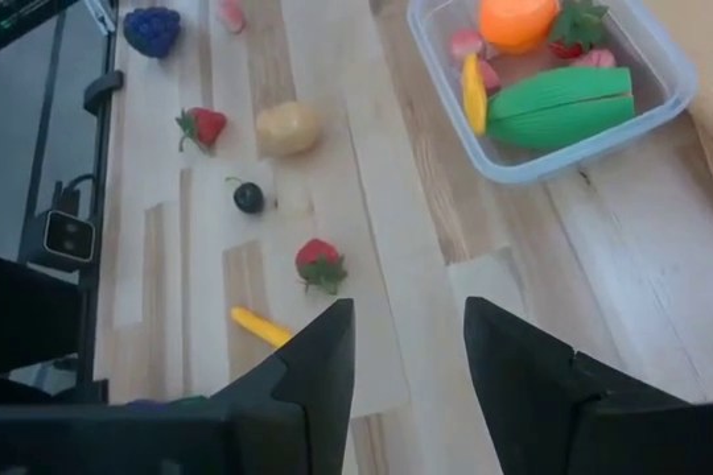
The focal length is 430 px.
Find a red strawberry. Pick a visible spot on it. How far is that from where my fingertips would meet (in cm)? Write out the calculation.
Where the fingertips would meet: pixel (411, 313), depth ≈ 10.9 cm
Red strawberry: pixel (320, 261), depth ≈ 29.3 cm
Ahead = object depth − fingertip depth = 29.3 − 10.9 = 18.4 cm
Right of the fingertips ≈ -4.5 cm
Down from the fingertips ≈ -0.4 cm
Total distance = √(ahead² + right² + down²) = √(18.4² + (-4.5)² + (-0.4)²) = 18.9 cm
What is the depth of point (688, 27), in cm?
24.2
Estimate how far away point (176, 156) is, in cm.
42.5
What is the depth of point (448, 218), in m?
0.301
